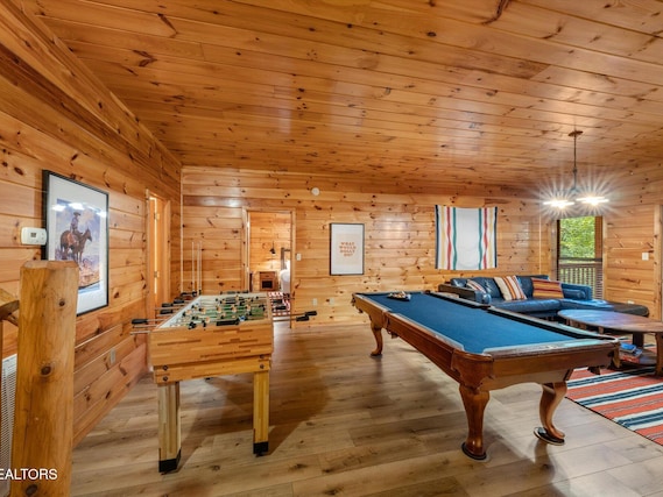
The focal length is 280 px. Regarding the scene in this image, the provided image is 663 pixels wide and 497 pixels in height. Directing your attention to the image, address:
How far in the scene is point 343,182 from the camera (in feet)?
15.8

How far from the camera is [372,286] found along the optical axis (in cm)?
506

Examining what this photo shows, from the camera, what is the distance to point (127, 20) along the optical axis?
1.45m

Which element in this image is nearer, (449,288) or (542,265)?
(449,288)

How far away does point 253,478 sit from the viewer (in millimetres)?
1615

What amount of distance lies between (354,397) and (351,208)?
314 centimetres

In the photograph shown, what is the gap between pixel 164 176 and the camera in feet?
11.3

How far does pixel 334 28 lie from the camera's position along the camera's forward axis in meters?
1.55

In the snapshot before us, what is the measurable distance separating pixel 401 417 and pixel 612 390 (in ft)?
6.72

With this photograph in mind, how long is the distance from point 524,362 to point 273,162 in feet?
11.9

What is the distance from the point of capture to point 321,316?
15.7ft

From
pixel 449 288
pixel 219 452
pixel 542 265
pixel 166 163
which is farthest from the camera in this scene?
pixel 542 265

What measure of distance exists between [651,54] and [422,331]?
2.23m

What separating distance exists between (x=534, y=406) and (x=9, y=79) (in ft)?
13.1

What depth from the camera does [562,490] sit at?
157 centimetres

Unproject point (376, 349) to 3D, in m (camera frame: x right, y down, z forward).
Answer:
(0.55, 1.26, 3.50)

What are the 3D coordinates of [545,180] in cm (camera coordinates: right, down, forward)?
(384, -122, 515)

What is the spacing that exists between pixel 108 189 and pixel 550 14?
305 centimetres

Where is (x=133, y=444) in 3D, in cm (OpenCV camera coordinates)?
(-135, 133, 187)

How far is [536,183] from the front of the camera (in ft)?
17.4

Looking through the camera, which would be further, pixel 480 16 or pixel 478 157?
pixel 478 157

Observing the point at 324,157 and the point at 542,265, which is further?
the point at 542,265

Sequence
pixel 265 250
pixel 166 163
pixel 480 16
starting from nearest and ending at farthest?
pixel 480 16, pixel 166 163, pixel 265 250
